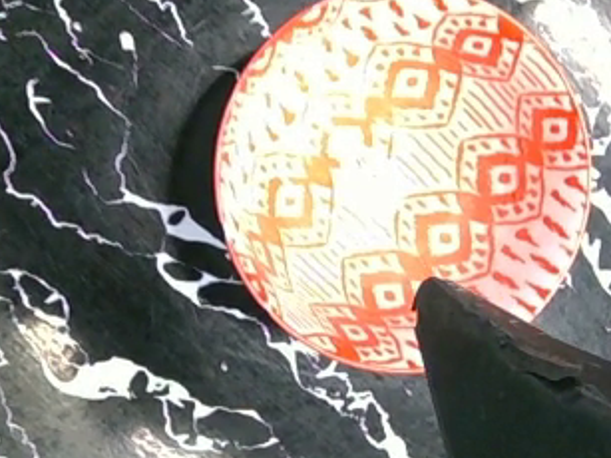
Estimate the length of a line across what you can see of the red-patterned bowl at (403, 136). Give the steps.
Physical size ≈ 11.6 cm
Edge pixels: (232, 253), (572, 89)
Size in the image = √((572 − 232)² + (253 − 89)²) = 377 px
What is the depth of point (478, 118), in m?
0.268
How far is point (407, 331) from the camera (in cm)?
25.0
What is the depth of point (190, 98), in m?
0.283
